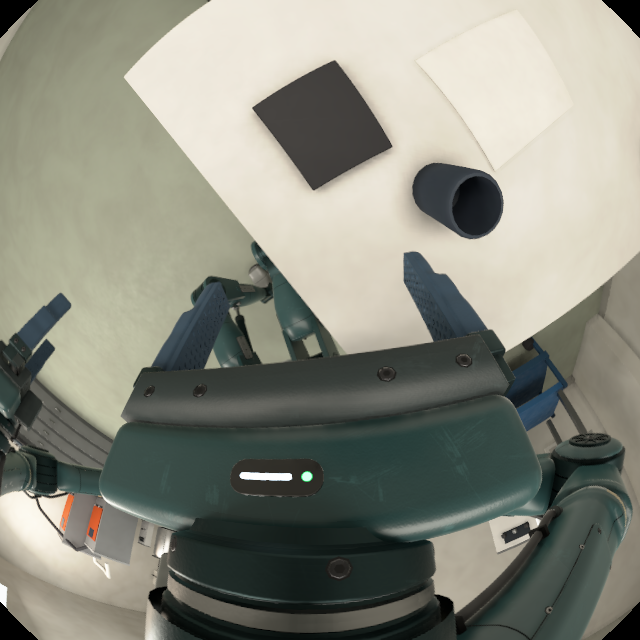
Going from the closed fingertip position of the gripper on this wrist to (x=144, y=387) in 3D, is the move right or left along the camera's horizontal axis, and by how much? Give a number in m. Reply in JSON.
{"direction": "left", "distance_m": 0.052}

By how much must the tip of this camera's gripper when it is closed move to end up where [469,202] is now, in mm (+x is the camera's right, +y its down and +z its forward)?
(228, -151, 160)

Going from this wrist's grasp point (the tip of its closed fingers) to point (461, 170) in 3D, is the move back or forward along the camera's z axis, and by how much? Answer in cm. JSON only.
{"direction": "forward", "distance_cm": 8.4}

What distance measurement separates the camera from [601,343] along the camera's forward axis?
4.513ft

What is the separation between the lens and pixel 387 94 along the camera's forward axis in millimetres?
252

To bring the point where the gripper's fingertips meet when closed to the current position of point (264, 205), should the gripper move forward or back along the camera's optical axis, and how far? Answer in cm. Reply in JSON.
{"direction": "forward", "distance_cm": 20.0}

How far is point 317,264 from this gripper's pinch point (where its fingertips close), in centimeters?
27.1

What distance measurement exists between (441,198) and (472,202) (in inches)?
3.85

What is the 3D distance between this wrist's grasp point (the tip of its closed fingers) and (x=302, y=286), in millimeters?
289

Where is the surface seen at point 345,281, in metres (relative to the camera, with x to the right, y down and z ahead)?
(0.044, -0.066, 0.434)

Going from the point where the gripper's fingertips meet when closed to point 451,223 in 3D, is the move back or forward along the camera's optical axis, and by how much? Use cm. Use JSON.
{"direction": "forward", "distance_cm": 11.0}

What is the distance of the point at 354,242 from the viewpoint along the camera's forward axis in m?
0.392

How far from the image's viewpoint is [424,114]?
0.267 meters

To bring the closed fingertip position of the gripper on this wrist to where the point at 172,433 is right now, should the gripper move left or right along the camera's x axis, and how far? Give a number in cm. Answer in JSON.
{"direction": "left", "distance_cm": 3.2}

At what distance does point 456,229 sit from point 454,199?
0.125 m

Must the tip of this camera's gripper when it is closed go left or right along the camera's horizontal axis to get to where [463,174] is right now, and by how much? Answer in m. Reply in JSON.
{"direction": "right", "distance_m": 0.167}

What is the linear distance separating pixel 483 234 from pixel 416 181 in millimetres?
128

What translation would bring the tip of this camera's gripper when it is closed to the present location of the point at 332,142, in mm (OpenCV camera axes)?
(22, -210, 132)

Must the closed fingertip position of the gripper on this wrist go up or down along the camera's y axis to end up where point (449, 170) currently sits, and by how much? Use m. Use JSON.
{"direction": "up", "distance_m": 0.161}

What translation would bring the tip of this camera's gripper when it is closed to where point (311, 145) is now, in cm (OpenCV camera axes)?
(-0.6, -20.6, 13.4)
